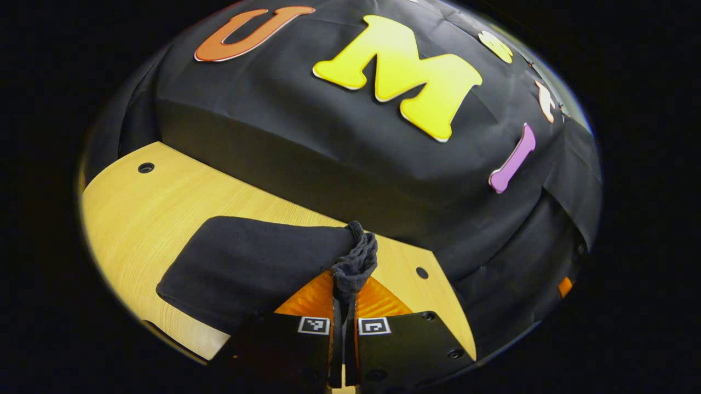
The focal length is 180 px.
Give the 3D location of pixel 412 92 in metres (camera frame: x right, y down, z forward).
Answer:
(0.137, -0.263, 0.290)

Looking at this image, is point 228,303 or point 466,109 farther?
point 466,109

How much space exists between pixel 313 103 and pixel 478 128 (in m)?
0.397

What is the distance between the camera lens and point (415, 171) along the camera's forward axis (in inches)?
14.96

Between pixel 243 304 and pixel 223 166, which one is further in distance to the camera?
pixel 223 166

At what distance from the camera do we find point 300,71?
0.254m

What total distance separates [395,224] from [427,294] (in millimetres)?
232

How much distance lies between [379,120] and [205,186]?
428 mm

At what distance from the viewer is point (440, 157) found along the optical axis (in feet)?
1.185

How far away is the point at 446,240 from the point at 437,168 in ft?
0.969

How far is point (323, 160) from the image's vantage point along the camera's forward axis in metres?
0.363

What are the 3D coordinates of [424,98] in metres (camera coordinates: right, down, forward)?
(0.167, -0.252, 0.296)

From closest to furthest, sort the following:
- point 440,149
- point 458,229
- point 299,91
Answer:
point 299,91 < point 440,149 < point 458,229

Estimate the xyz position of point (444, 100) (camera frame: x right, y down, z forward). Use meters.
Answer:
(0.218, -0.256, 0.294)

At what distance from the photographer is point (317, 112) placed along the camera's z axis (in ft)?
1.002

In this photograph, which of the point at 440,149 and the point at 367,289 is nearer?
the point at 367,289

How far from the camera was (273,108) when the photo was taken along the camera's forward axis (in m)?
0.291

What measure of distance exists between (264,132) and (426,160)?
364 mm

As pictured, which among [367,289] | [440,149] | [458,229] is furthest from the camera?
[458,229]

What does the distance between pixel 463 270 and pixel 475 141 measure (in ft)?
2.044

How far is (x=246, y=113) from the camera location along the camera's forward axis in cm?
28.8

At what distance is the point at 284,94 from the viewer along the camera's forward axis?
0.277 m

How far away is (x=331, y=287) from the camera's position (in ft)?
0.352
